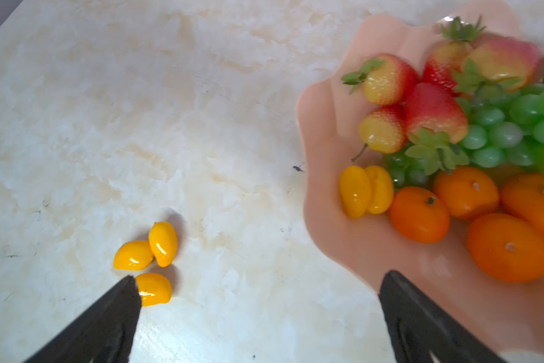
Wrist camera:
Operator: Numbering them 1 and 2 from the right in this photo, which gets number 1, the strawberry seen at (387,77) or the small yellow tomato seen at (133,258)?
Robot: The strawberry
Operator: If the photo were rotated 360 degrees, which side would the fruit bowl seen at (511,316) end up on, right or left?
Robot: Right
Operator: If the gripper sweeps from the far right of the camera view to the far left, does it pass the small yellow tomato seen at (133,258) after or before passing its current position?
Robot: After
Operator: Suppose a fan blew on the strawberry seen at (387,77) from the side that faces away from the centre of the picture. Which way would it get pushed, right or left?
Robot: Left
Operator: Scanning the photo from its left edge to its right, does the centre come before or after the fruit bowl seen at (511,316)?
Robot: Before
